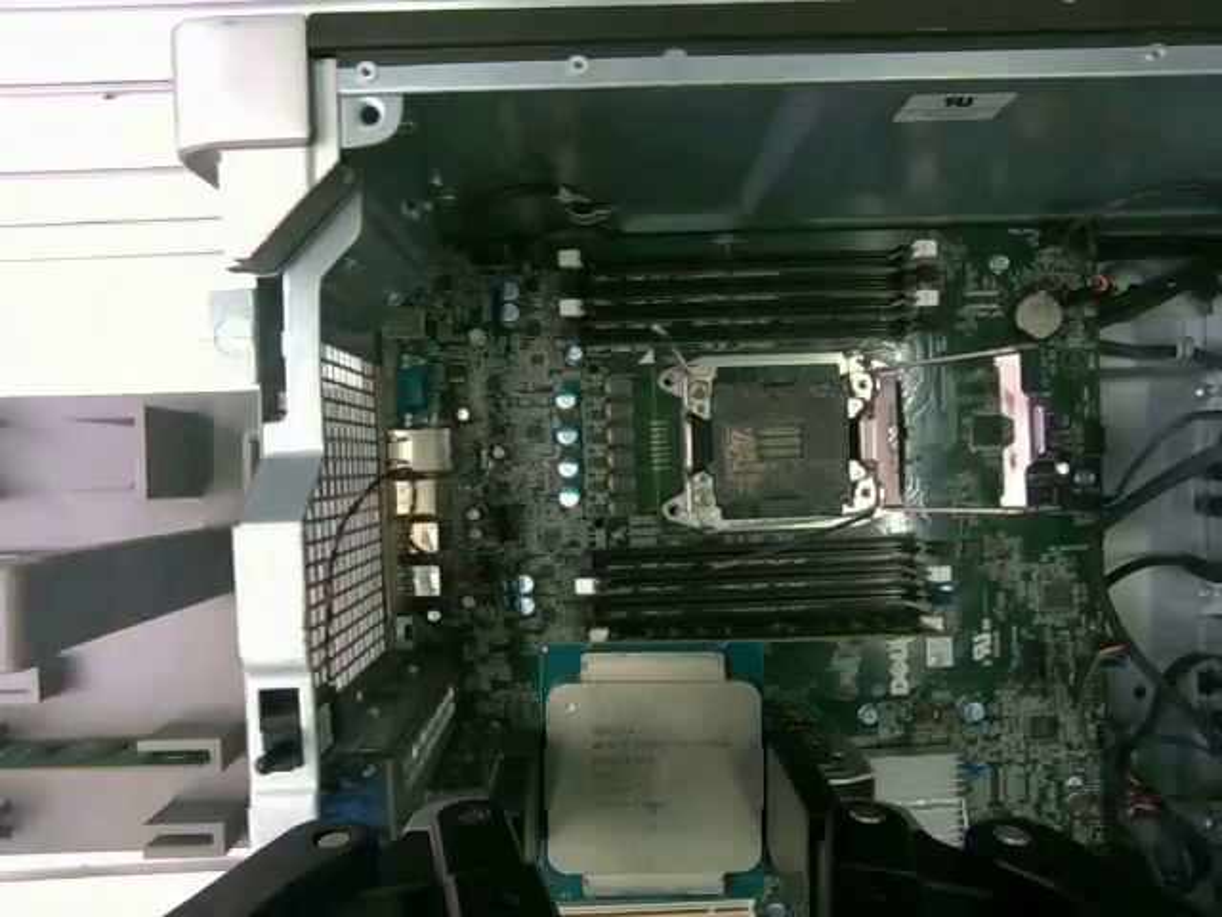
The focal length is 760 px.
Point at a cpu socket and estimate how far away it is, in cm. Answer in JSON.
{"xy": [791, 434], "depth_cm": 32.7}
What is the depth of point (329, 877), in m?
0.092
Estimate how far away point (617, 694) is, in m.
0.145
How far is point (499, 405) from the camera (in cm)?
32.8
